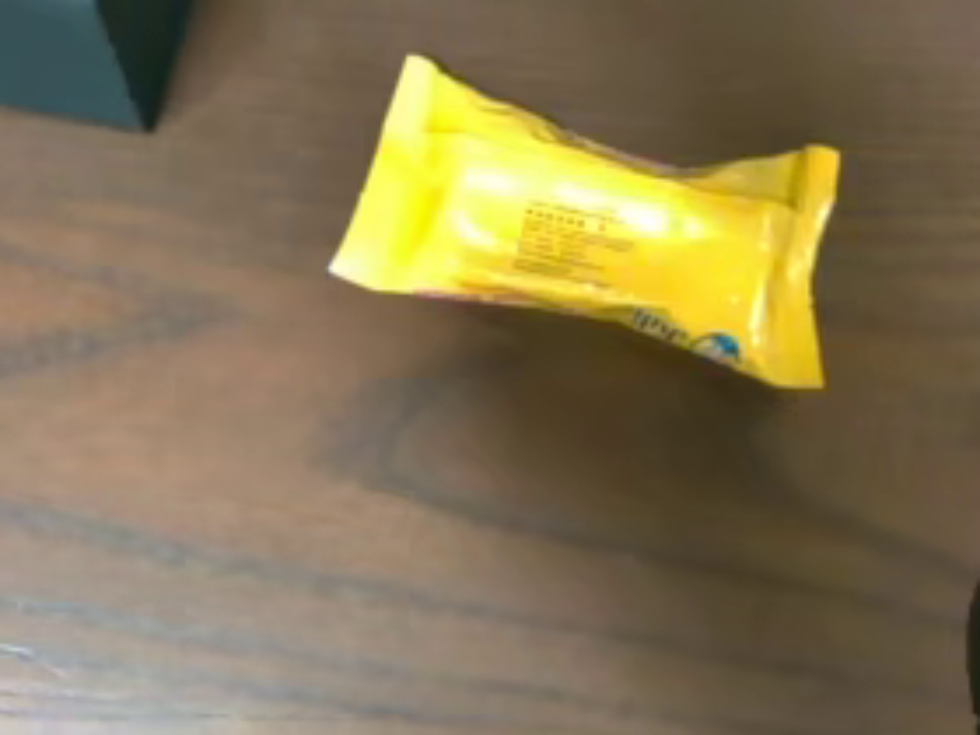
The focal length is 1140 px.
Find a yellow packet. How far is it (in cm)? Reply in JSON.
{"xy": [516, 218], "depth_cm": 29.8}
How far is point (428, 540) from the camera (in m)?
0.291
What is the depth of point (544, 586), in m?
0.289
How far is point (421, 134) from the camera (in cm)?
30.9
